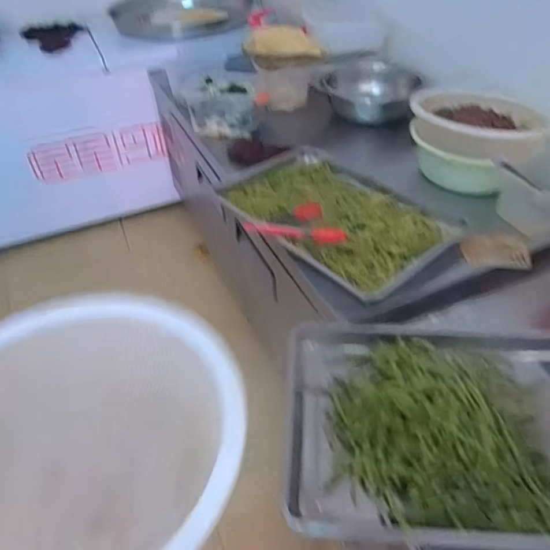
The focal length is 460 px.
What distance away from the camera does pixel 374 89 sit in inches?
56.62

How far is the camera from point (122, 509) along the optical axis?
479 millimetres

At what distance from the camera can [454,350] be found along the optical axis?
86.6 centimetres

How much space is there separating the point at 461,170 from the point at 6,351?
1023 mm

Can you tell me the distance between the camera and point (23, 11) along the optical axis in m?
1.494

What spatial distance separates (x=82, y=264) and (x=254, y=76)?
1111mm

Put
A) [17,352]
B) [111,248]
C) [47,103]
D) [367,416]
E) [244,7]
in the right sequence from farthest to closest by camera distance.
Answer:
1. [111,248]
2. [244,7]
3. [47,103]
4. [367,416]
5. [17,352]

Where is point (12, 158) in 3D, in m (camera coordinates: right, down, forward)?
(-0.913, -0.406, 1.593)

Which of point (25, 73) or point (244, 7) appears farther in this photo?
point (244, 7)

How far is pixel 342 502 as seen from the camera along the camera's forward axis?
0.694 meters

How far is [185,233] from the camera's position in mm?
2080

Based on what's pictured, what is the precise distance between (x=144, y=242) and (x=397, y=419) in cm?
161.1

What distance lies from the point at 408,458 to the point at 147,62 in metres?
1.607

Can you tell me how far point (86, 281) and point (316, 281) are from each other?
4.566ft

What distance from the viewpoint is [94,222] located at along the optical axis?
188.0 centimetres

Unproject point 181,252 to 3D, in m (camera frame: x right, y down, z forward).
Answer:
(-0.427, -0.104, 2.091)

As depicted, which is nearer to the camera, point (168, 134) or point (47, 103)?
point (47, 103)

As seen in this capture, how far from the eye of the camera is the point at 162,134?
6.027 feet

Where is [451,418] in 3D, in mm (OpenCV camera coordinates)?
(261, 212, 675)

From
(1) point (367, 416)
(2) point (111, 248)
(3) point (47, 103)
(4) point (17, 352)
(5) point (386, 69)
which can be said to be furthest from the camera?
(2) point (111, 248)

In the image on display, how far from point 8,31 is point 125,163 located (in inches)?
21.90

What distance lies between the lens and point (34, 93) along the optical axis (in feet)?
5.186

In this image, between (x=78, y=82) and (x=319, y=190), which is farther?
(x=78, y=82)
